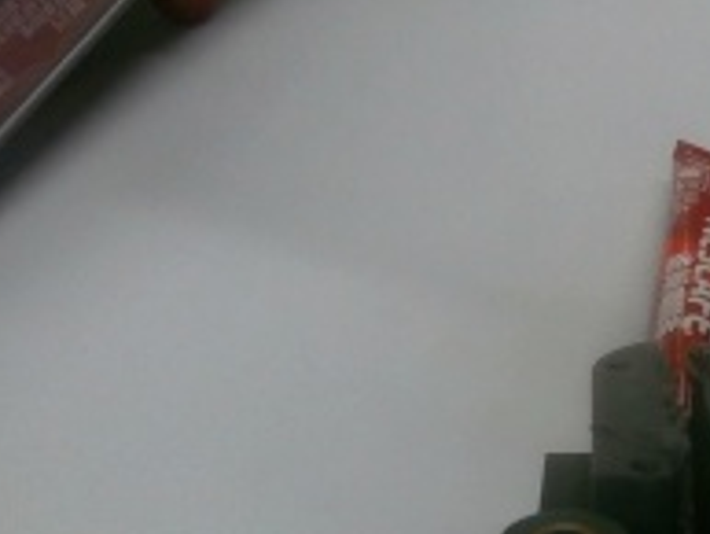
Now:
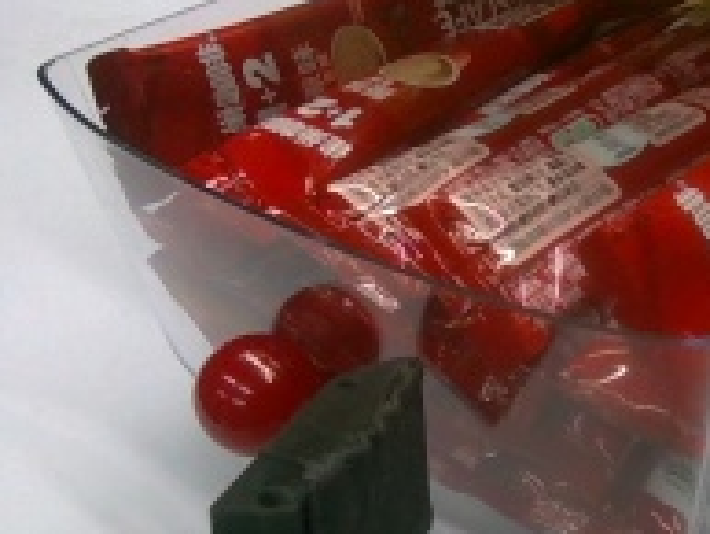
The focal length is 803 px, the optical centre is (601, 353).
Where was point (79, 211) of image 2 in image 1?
out of view
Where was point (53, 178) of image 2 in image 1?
out of view
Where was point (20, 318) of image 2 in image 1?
out of view
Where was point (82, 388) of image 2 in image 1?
out of view
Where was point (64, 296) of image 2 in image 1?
out of view
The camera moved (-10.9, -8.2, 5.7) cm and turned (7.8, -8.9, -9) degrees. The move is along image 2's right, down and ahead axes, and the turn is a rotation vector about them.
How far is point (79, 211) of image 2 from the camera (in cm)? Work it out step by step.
Match in image 1: out of view, so can't triangulate
Depth by eye ≈ 24.0 cm
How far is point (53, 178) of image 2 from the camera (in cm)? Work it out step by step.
Match in image 1: out of view, so can't triangulate
Depth by eye ≈ 25.3 cm
